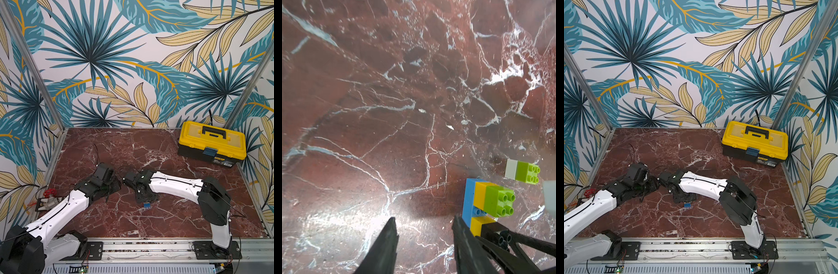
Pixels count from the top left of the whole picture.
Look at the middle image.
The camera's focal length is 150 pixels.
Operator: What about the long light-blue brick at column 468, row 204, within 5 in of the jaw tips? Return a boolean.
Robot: false
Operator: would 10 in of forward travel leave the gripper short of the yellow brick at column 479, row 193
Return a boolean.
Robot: false
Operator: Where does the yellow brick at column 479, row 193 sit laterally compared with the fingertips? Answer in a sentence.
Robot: The lateral offset of the yellow brick at column 479, row 193 from the gripper fingertips is 3.2 in right.
